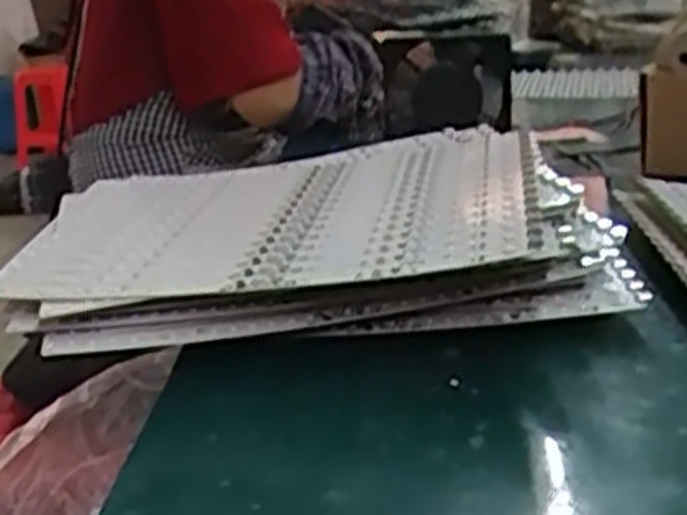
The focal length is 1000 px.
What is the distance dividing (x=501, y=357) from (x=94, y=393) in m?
0.349

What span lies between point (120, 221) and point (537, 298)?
1.058 ft

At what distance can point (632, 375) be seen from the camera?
475 millimetres

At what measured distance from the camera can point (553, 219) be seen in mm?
525

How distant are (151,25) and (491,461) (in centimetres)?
92.8

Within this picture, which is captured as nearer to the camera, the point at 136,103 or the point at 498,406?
the point at 498,406

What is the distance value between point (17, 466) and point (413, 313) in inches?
13.44

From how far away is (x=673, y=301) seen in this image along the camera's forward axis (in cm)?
55.5

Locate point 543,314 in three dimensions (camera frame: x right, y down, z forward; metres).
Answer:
(0.104, 0.030, 0.526)

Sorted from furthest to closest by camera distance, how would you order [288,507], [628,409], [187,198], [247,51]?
[247,51] > [187,198] > [628,409] > [288,507]

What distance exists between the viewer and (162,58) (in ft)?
3.954

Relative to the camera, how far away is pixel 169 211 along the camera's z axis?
2.327 ft

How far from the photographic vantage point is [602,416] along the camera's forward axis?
1.421 ft

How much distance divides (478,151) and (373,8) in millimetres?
1276

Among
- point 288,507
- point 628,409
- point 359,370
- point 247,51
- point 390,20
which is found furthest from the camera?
point 390,20

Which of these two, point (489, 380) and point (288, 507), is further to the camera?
point (489, 380)

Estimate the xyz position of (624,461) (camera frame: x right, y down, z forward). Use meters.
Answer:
(0.111, 0.081, 0.400)

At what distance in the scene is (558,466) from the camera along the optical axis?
39.5cm

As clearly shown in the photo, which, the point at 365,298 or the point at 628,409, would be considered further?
the point at 365,298

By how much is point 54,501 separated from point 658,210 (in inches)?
18.41

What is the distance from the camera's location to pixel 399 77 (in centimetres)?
110.2

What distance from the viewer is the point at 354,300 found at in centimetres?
52.0

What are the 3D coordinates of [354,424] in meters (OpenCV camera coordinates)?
(0.005, 0.074, 0.445)
